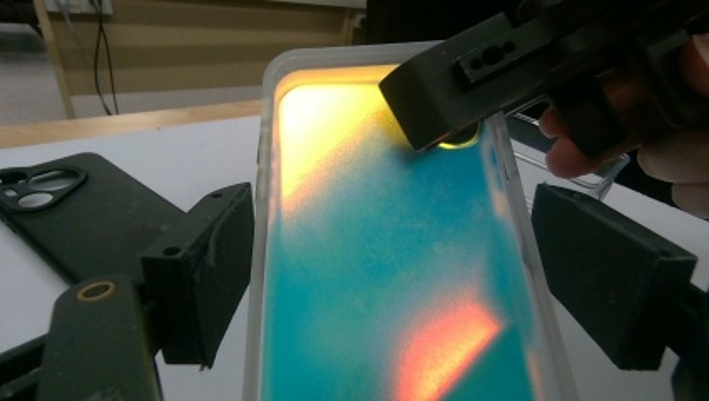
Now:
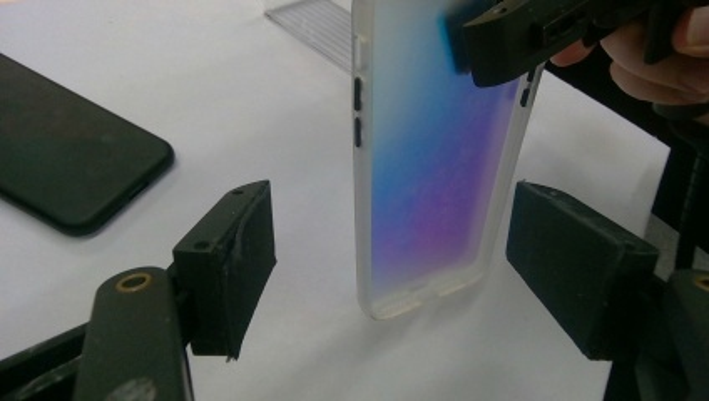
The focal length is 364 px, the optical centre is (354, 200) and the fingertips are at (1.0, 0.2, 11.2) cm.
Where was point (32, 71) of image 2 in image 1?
[127, 174]
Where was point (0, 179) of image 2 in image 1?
[61, 254]
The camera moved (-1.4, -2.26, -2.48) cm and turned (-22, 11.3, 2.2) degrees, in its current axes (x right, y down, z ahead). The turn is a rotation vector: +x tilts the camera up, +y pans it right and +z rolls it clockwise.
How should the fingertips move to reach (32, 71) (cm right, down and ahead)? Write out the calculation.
Match in image 1: (127, 174)
Lens distortion: small
With the camera's turn undone = (127, 174) rotated by (22, -11.3, -2.2) degrees = (-30, 16)
Parallax in x = -30 - 32 = -62 px
Pixels from centre = -30 - 354 = -384 px
Depth = (focal length * move right - pixels from centre * move ahead) / parallax = (364 * (-1.4) - (-384) * (-2.48)) / (-62) = (-509.6 - 952.32) / (-62) = -1461.92 / (-62) = 23.6 cm
Right of the camera ≈ -21.1 cm
Down from the camera ≈ -8.5 cm
Offset = (right, down, depth) - fingertips = (-21.1, -8.5, 23.6) - (1.0, 0.2, 11.2) = (-22.1, -8.7, 12.4) cm
Would the fingertips close on that exact spot? no
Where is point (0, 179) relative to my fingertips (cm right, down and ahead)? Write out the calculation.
Match in image 1: (61, 254)
Lens distortion: small
With the camera's turn undone = (61, 254) rotated by (22, -11.3, -2.2) degrees = (-86, 124)
Parallax in x = -86 - 0 = -86 px
Pixels from centre = -86 - 354 = -440 px
Depth = (focal length * move right - pixels from centre * move ahead) / parallax = (364 * (-1.4) - (-440) * (-2.48)) / (-86) = (-509.6 - 1091.2) / (-86) = -1600.8 / (-86) = 18.6 cm
Right of the camera = (x - centre x) * depth / focal length = (0 - 354) * 18.6 / 364 = -18.1 cm
Down from the camera = (y - centre y) * depth / focal length = (179 - 200) * 18.6 / 364 = -1.1 cm
Offset = (right, down, depth) - fingertips = (-18.1, -1.1, 18.6) - (1.0, 0.2, 11.2) = (-19.1, -1.3, 7.4) cm
Would the fingertips close on that exact spot? no
